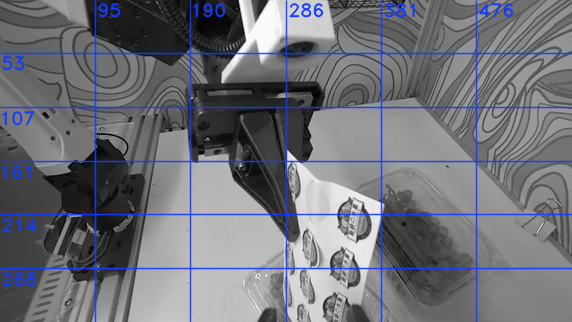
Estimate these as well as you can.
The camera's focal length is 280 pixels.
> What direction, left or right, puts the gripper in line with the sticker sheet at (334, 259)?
For the sticker sheet at (334, 259), it's right.
